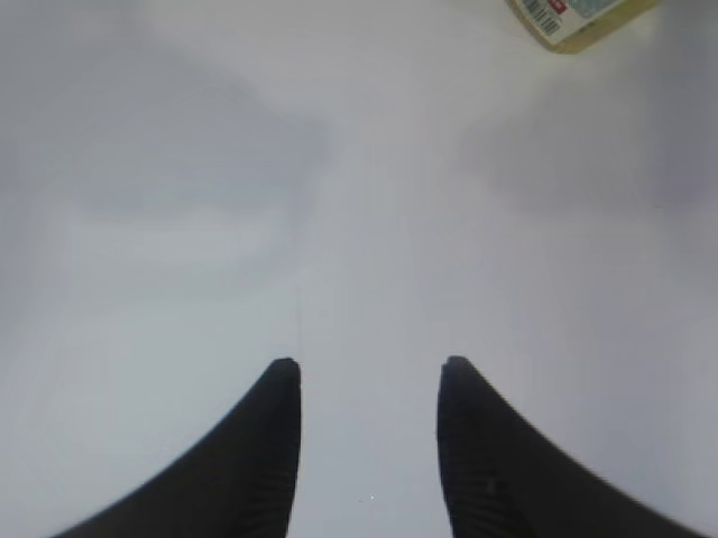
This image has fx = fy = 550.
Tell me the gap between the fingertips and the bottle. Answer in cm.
18.8

